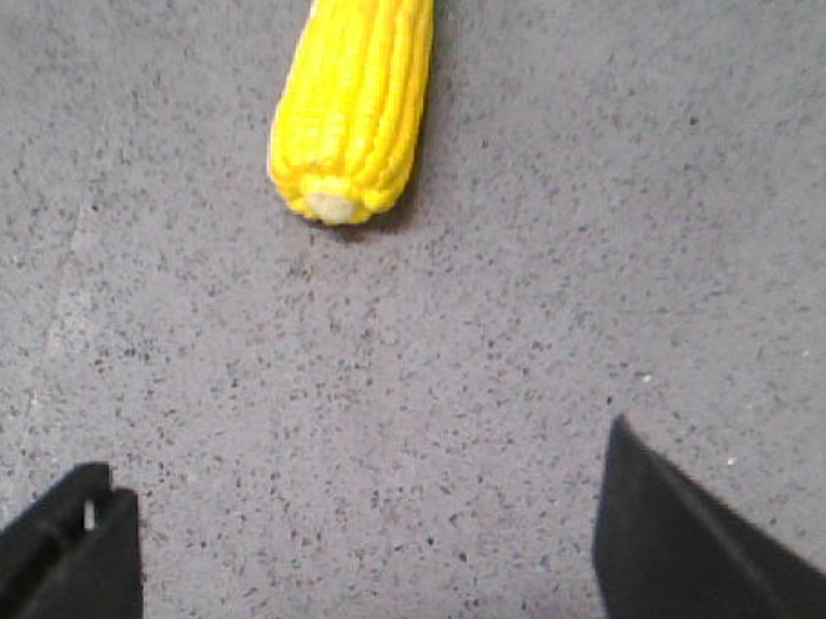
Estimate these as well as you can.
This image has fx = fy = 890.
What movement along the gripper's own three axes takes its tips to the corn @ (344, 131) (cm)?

left 0.5 cm; up 1.1 cm; forward 19.7 cm

